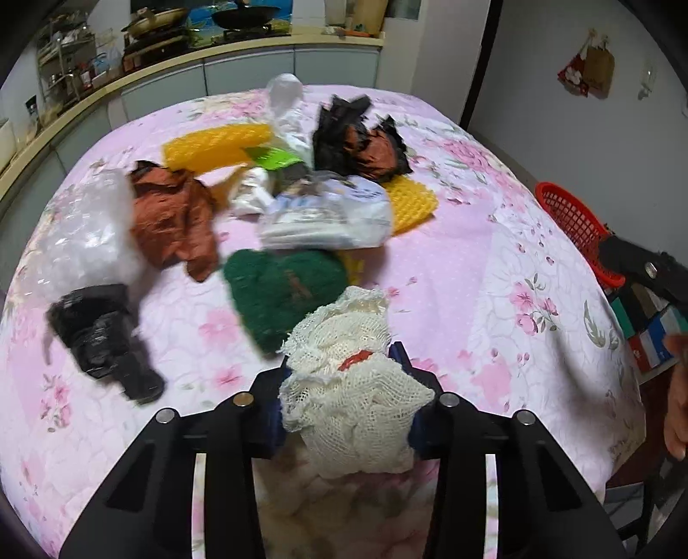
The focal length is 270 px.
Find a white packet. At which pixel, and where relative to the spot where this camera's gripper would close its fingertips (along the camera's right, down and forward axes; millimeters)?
[326,215], offset (-8, -68, -9)

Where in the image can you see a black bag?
(103, 335)

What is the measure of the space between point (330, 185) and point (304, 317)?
0.066 meters

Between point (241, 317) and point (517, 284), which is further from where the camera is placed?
point (517, 284)

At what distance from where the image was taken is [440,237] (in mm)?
183

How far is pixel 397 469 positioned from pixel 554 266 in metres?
0.207

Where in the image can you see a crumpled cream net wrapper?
(351, 386)

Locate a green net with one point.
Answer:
[280, 287]

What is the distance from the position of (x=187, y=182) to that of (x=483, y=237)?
0.706 feet

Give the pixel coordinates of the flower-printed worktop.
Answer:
(494, 266)

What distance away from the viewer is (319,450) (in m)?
0.075

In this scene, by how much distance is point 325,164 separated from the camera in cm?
15.9

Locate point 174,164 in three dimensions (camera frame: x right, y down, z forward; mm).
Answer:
(-109, -78, 133)

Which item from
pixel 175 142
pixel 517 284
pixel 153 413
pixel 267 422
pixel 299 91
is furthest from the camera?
pixel 299 91

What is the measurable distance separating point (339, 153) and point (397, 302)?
0.331 ft

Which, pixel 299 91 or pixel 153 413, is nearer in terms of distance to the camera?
pixel 153 413

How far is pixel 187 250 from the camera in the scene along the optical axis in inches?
5.39

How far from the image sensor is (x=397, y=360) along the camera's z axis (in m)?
0.099

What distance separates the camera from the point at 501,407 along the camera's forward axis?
0.375 feet

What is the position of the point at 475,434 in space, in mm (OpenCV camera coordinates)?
(37, 41, 59)

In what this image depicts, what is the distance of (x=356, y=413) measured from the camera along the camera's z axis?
75 mm

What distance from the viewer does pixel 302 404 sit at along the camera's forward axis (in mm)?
80
